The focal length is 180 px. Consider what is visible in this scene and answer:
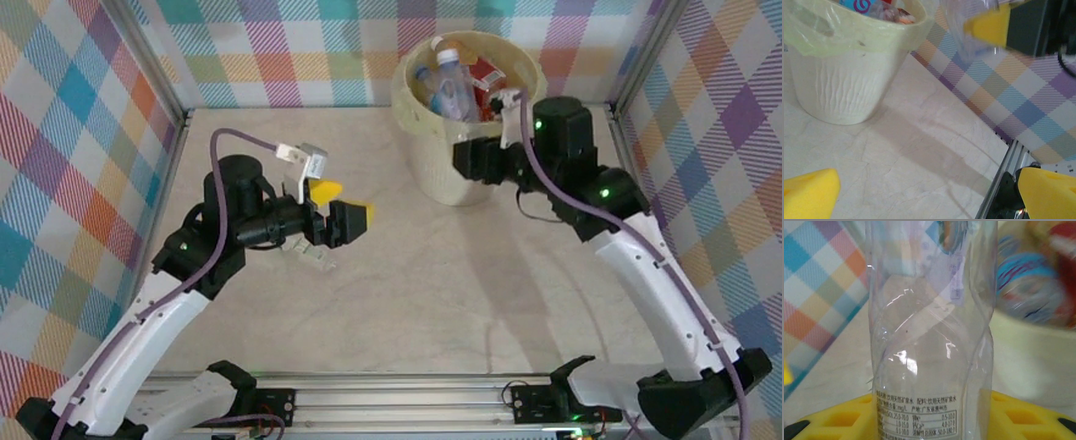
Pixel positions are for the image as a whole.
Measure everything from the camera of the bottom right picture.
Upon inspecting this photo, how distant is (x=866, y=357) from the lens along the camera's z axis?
62.9 centimetres

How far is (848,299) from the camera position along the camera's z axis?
2.662ft

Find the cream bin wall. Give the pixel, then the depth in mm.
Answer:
(1034, 358), 201 mm

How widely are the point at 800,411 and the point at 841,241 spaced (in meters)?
0.641

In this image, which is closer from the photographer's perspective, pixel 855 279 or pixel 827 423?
pixel 827 423

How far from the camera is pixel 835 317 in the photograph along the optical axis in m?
0.782

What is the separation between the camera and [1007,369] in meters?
0.294

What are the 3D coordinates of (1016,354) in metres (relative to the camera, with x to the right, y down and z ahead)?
(0.103, 0.028, 0.220)

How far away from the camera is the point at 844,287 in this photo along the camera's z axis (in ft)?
2.574

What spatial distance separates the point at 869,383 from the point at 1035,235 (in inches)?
21.28

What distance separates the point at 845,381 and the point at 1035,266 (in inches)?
23.93

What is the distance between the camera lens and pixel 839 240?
0.721 m

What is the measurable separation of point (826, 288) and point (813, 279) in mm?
60

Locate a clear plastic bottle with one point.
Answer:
[930,334]

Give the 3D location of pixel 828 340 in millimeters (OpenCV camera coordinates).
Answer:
(-434, 45, 781)

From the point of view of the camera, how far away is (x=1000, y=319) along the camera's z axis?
183 mm

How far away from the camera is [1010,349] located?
0.723ft

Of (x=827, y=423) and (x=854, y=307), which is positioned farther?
(x=854, y=307)

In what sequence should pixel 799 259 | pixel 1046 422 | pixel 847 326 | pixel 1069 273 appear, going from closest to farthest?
pixel 1046 422 → pixel 1069 273 → pixel 799 259 → pixel 847 326
